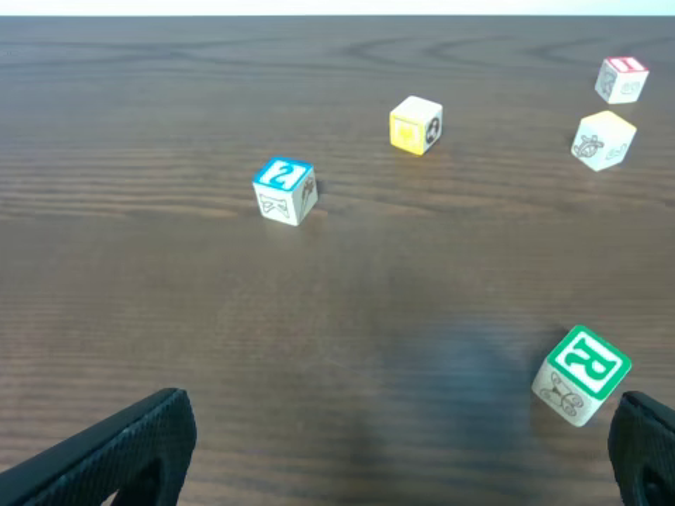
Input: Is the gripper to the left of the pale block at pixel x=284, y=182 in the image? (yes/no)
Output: no
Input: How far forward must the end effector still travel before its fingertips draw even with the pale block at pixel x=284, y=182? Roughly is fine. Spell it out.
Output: twenty-one centimetres
